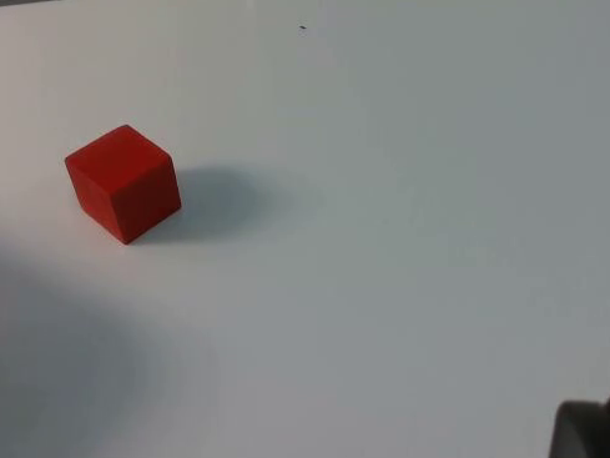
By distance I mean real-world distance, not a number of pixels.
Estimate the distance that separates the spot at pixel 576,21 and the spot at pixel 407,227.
That's roughly 30 cm.
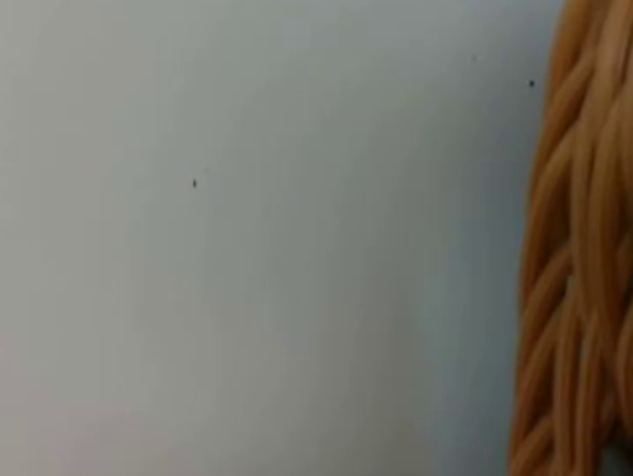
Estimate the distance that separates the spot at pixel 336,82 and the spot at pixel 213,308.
That's roughly 5 cm.
